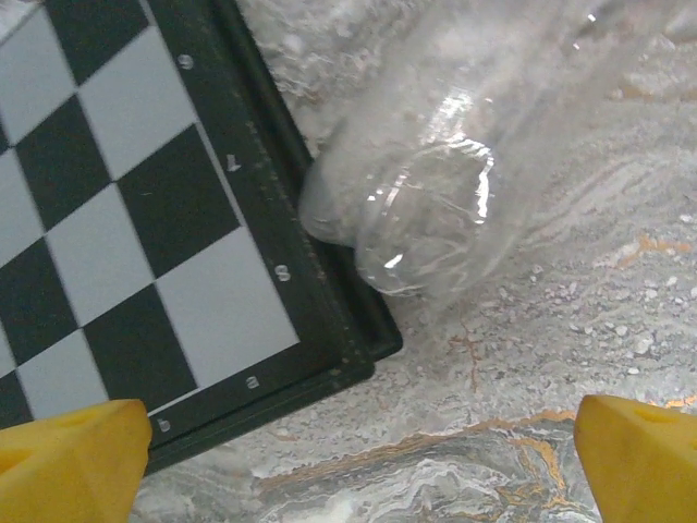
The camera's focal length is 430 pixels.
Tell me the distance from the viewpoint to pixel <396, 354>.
6.4 inches
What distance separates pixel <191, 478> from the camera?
7.6 inches
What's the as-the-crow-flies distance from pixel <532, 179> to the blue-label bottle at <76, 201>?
Blue-label bottle not visible
